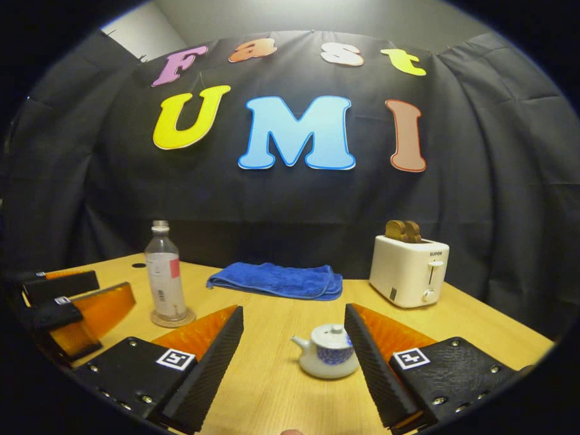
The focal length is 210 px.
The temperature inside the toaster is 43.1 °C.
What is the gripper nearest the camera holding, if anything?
Nothing; its jaws are open
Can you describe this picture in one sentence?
A wooden table holds a bottle, a blue towel, a small blue-and-white teapot and a white toaster with bread in it, with gripper fingers in front and colourful letters reading "Fast UMI" on a black backdrop.
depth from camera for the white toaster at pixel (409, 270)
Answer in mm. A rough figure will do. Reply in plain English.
About 357 millimeters.
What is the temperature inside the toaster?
It is 43.1 °C inside the toaster.
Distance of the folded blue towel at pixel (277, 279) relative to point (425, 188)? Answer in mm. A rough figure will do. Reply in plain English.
Around 565 millimeters.
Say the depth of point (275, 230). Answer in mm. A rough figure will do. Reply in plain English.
603 millimeters or so.
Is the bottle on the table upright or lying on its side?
Upright
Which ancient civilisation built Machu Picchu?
Machu Picchu was built by the Inca.
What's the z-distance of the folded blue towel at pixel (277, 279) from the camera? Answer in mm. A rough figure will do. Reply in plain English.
It's 495 millimeters away.
